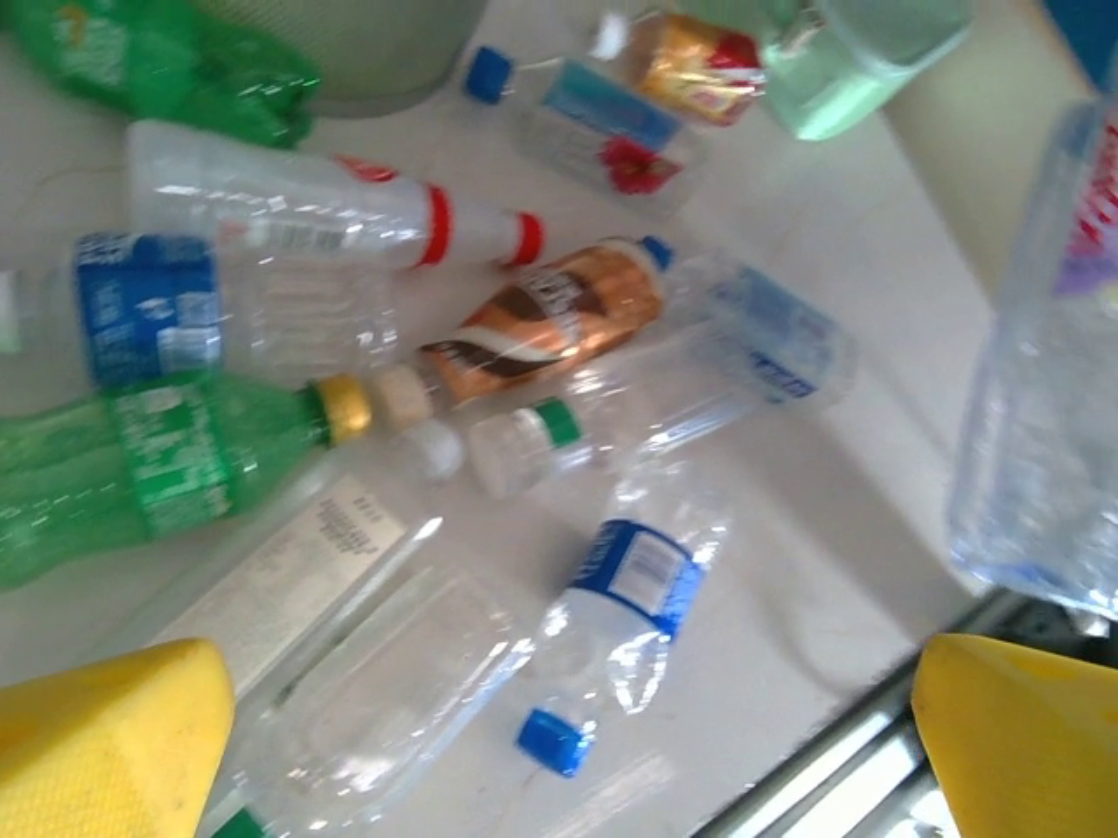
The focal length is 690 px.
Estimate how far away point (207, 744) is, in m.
0.089
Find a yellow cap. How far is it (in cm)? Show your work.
Location: (343, 397)
Edge pixels: (337, 376), (354, 437)
Size in the image = √((354 - 337)² + (437 - 376)²) = 63 px
Physical size ≈ 2.8 cm
Distance from the camera = focal length × physical size / size in the image = 690 × 2.8 / 63 = 30.7 cm
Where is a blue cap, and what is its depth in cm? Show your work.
Location: (552, 742)
Edge pixels: (522, 727), (583, 758)
Size in the image = √((583 - 522)² + (758 - 727)²) = 68 px
Physical size ≈ 2.9 cm
Distance from the camera = focal length × physical size / size in the image = 690 × 2.9 / 68 = 29.4 cm
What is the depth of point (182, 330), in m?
0.262
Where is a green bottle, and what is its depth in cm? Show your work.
Location: (126, 467)
Edge pixels: (147, 380), (195, 526)
Size in the image = √((195 - 147)² + (526 - 380)²) = 154 px
Physical size ≈ 5.7 cm
Distance from the camera = focal length × physical size / size in the image = 690 × 5.7 / 154 = 25.5 cm
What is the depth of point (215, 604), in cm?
23.6
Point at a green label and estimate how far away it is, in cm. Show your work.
Location: (165, 423)
Edge pixels: (153, 386), (197, 524)
Size in the image = √((197 - 153)² + (524 - 386)²) = 145 px
Physical size ≈ 5.3 cm
Distance from the camera = focal length × physical size / size in the image = 690 × 5.3 / 145 = 25.2 cm
